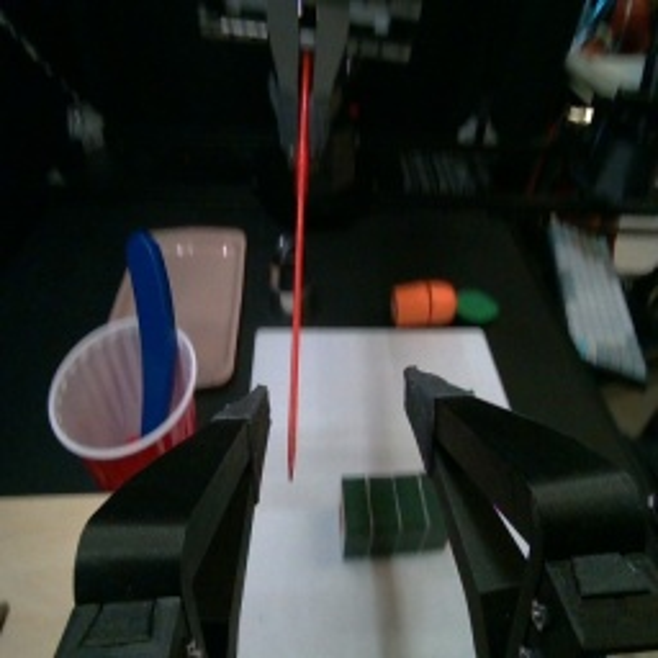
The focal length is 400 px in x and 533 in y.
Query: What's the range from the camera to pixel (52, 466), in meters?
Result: 0.376 m
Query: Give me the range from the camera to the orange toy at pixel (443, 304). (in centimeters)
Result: 51.8 cm
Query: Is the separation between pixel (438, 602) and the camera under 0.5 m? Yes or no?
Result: yes
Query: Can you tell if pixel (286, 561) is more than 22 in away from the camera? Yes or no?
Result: no
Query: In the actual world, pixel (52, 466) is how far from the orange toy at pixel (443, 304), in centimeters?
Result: 45.4 cm
